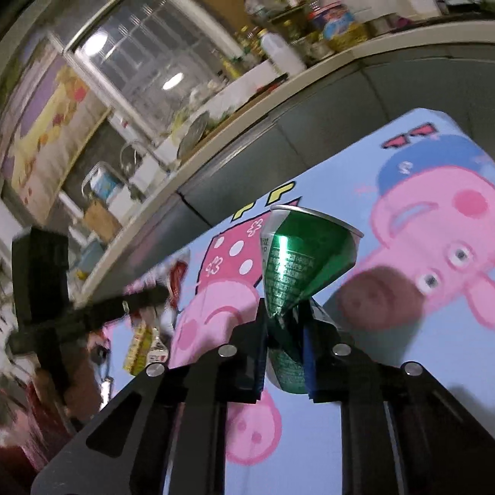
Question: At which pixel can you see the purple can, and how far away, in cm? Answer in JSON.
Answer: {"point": null, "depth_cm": null}

Question: Estimate the crushed green can's real width, not how big it looks in the image. [cm] No need to be exact. Answer in JSON.
Answer: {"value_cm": 4}

